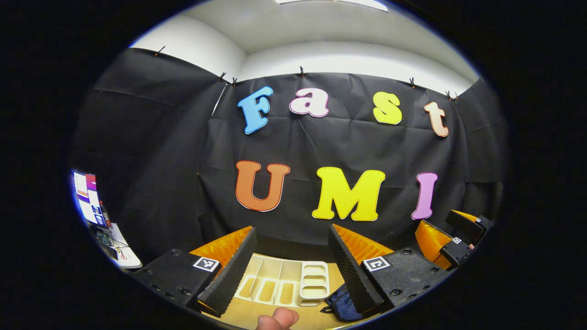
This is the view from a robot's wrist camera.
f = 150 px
Distance from camera to the surface at (217, 79) minus distance to the surface at (288, 232): what is it?
Options: 13 centimetres | 23 centimetres | 7 centimetres
13 centimetres
How far into the scene is the surface at (339, 131), counting from the camera?
Options: 39 centimetres | 67 centimetres | 113 centimetres
67 centimetres
Which one's nearer, the surface at (238, 199) or the surface at (381, 186)?
Options: the surface at (238, 199) | the surface at (381, 186)
the surface at (381, 186)
depth of the surface at (306, 258)
Options: 22 centimetres | 66 centimetres | 38 centimetres
66 centimetres
depth of the surface at (369, 75)
Options: 15 centimetres | 64 centimetres | 31 centimetres
64 centimetres
Any idea how far the surface at (369, 75) is from the surface at (339, 131)?
Options: 51 centimetres | 101 centimetres | 26 centimetres | 13 centimetres
51 centimetres
